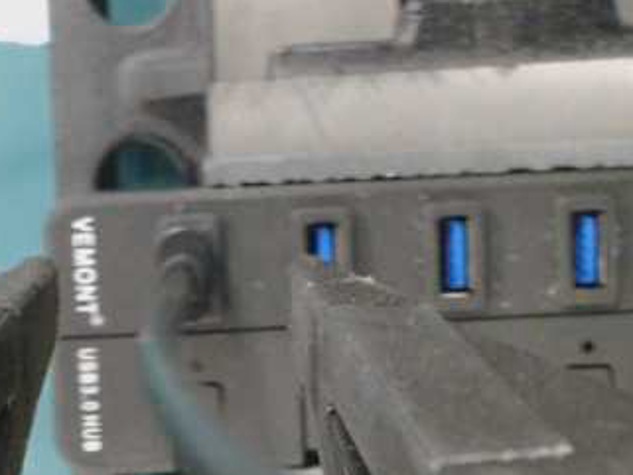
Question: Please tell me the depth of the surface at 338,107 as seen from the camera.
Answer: about 20.5cm

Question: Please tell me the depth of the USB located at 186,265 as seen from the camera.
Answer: about 18.8cm

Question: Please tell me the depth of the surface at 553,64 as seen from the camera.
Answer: about 20.8cm

